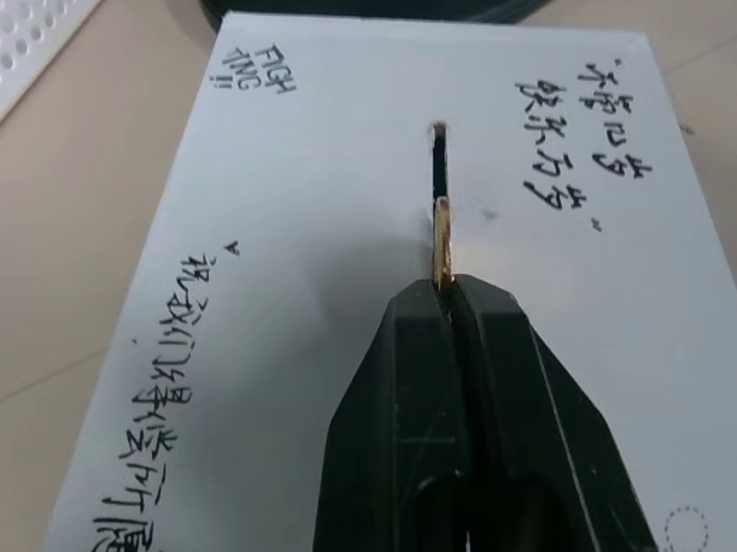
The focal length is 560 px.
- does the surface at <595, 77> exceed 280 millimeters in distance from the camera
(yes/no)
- No.
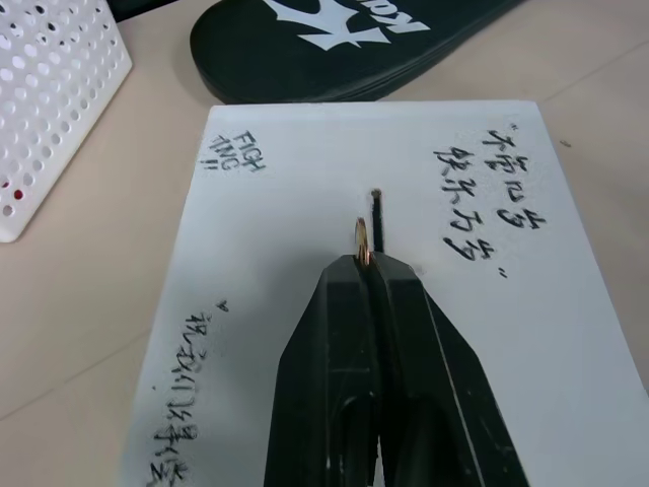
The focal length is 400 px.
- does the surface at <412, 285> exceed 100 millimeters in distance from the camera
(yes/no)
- No.
